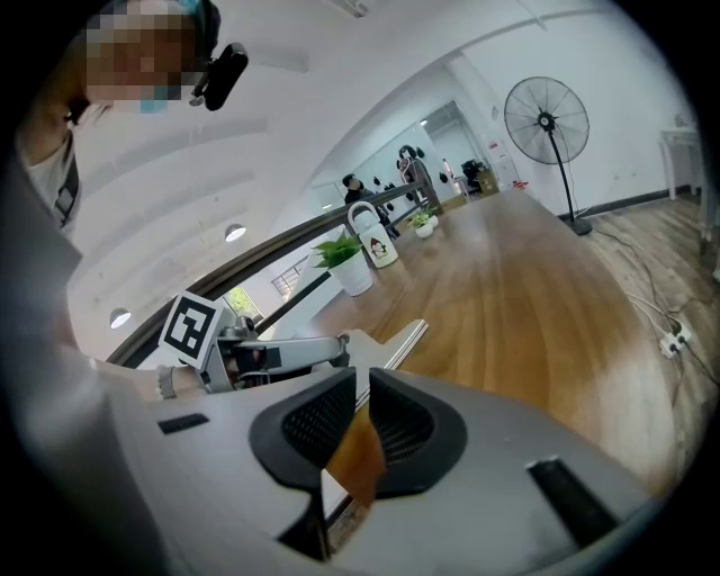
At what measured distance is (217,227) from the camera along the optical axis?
372.5 cm

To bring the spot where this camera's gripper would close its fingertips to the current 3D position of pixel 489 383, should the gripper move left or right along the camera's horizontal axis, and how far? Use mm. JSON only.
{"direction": "right", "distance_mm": 114}

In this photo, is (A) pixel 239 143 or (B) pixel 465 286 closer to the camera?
(B) pixel 465 286

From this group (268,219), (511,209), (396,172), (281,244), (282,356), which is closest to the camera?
(282,356)

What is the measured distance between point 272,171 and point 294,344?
4.275 metres

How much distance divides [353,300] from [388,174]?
4257mm

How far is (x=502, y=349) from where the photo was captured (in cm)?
12.5

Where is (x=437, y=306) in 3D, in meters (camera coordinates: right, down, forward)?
(0.112, 0.037, 0.238)

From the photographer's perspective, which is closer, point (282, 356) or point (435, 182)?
point (282, 356)

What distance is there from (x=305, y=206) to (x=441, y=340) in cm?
395.7

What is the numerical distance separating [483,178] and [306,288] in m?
4.903

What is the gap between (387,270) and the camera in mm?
501

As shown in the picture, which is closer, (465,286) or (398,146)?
(465,286)

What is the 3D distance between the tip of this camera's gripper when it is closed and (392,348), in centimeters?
10.7

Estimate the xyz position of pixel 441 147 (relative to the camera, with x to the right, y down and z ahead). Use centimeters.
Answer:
(275.2, -462.4, 460.9)

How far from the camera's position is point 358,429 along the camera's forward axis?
0.137m

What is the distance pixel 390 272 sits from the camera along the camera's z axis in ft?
1.548

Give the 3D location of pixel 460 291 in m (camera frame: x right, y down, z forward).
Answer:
(0.149, 0.016, 0.233)

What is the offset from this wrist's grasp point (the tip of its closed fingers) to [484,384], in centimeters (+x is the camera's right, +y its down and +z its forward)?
(11.0, 3.4, 0.4)

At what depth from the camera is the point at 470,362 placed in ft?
0.445

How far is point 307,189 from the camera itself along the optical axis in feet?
11.517

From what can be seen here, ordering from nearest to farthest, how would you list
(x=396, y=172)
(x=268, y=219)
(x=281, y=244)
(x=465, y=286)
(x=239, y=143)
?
1. (x=465, y=286)
2. (x=281, y=244)
3. (x=239, y=143)
4. (x=396, y=172)
5. (x=268, y=219)

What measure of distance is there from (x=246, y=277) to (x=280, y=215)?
4.338 metres

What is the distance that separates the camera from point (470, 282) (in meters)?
0.236

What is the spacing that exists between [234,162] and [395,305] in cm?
426.0

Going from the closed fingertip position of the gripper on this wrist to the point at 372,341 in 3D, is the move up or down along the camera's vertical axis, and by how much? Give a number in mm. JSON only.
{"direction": "down", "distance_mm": 36}

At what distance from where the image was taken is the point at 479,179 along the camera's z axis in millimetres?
3359
